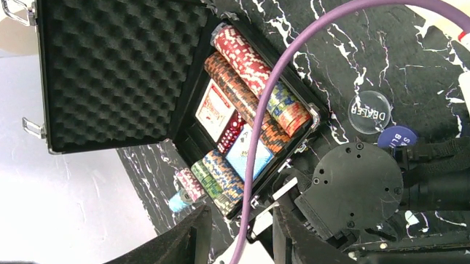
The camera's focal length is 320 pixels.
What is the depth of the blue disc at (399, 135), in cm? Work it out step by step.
Real span ≈ 3.9 cm
Edges: (379, 137), (416, 135)
Span in pixels = √((416 - 379)² + (137 - 135)²) = 37 px
Depth = focal length × real span / span in pixels = 320 × 3.9 / 37 = 33.7 cm
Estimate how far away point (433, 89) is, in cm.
31.4
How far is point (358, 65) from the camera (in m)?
0.358
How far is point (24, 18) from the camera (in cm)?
33.5
